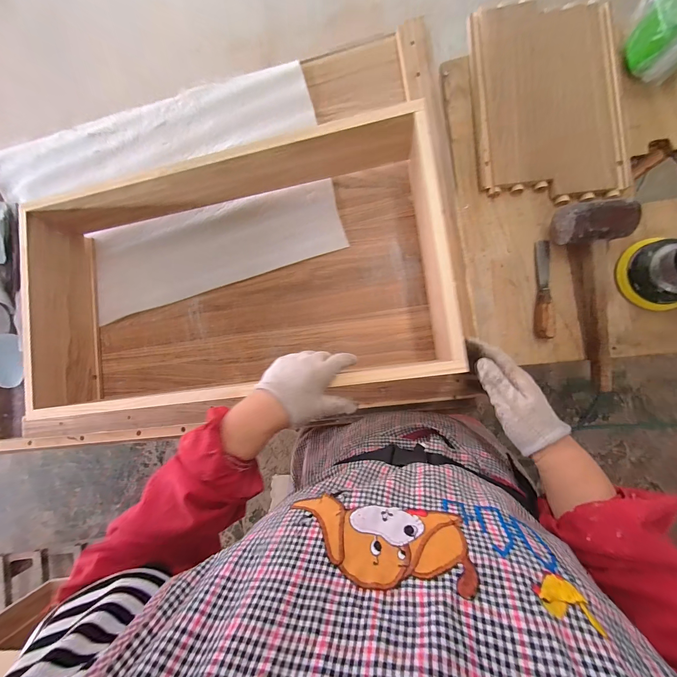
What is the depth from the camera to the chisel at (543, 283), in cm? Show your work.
Edges: (544, 239), (543, 340)
True size across the view ≈ 16.9 cm
Apparent size = √((544 − 543)² + (340 − 239)²) = 101 px
Focal length ≈ 290 px
Depth = focal length × true size / apparent size = 290 × 16.9 / 101 = 48.5 cm
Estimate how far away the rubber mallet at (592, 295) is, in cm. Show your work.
Edges: (631, 198), (598, 390)
True size across the view ≈ 30.2 cm
Apparent size = √((631 − 598)² + (390 − 198)²) = 195 px
Depth = focal length × true size / apparent size = 290 × 30.2 / 195 = 44.9 cm
